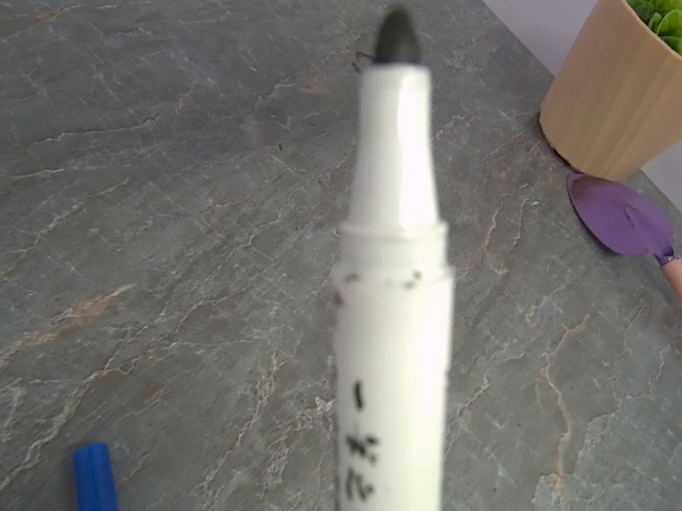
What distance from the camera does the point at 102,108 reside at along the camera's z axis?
326mm

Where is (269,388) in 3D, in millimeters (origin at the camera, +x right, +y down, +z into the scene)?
(-36, 65, 255)

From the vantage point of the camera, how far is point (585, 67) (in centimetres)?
42.8

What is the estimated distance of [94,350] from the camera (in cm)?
24.0

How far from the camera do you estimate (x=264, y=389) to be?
254mm

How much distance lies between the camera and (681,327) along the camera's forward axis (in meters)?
0.40

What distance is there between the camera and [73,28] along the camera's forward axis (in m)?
0.36

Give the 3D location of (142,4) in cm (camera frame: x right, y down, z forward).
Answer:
(-14.2, -16.8, 39.4)

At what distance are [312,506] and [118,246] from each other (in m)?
0.16

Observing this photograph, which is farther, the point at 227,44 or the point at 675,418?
the point at 227,44

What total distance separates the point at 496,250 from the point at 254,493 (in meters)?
0.24

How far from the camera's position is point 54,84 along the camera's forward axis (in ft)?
1.06

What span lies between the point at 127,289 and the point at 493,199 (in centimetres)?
27.9

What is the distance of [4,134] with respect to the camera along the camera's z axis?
29.3 cm

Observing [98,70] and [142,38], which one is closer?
[98,70]

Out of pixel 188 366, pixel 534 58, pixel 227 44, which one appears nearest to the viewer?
pixel 188 366

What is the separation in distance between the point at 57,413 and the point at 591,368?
1.054 ft

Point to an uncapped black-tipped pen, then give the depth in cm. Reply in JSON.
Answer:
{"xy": [393, 368], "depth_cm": 5.0}
